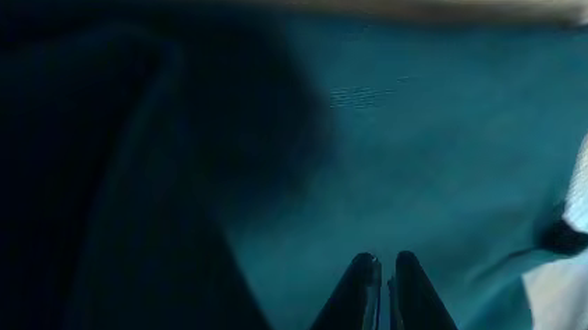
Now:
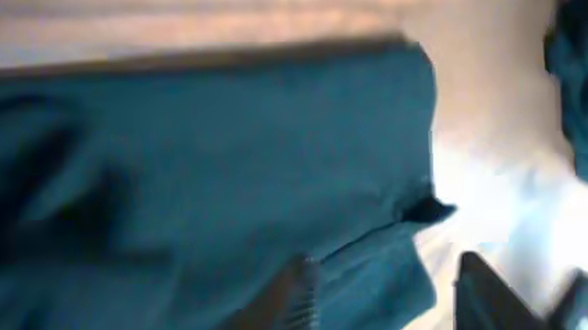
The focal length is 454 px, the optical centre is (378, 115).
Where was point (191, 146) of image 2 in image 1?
[357, 140]
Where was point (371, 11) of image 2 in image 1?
out of view
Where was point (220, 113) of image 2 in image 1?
[401, 94]
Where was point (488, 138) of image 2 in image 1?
out of view
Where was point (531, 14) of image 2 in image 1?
out of view
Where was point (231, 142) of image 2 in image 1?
[402, 137]
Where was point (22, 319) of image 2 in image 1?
out of view
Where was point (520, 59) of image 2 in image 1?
out of view
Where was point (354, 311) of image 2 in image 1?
out of view
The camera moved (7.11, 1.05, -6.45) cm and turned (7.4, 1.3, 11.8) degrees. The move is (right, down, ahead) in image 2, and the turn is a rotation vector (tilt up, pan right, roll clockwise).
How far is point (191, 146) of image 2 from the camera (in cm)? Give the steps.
In image 1: (357, 140)
Lens distortion: small
Without the rotation = (357, 140) rotated by (-7.4, -1.3, -11.8) degrees = (358, 204)
Shift in x = 358 - 191 = 167 px
Pixels from centre = 358 - 378 = -20 px
Depth = (focal length × move right - pixels from centre × move ahead) / shift = (454 × 7.11 - (-20) × (-6.45)) / 167 = (3227.94 - 129) / 167 = 3098.94 / 167 = 18.6 cm
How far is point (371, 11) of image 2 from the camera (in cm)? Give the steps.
In image 1: out of view, so can't triangulate
Depth ≈ 27.2 cm
